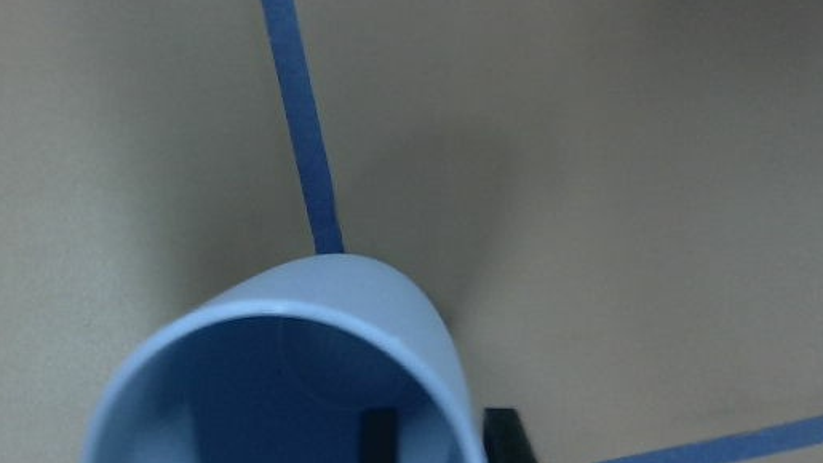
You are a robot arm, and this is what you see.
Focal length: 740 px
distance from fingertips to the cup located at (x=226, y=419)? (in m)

0.059

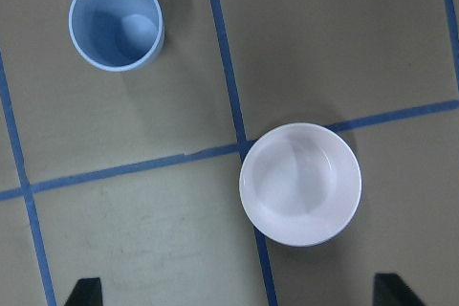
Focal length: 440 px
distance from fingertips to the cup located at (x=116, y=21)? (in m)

0.363

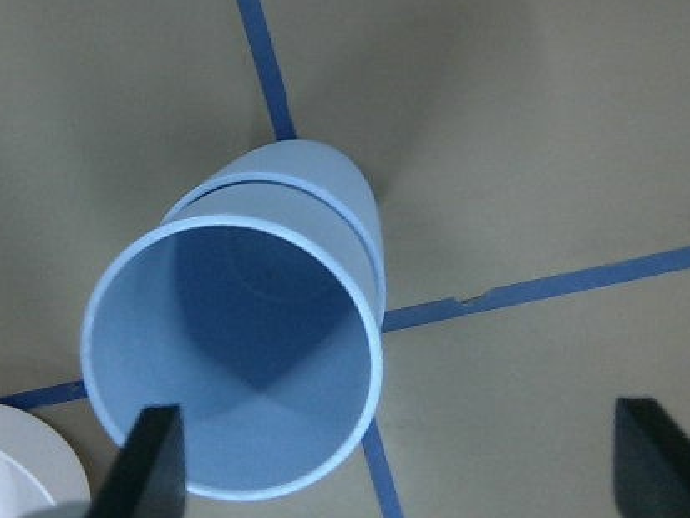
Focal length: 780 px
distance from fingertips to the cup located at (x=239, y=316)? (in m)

0.158

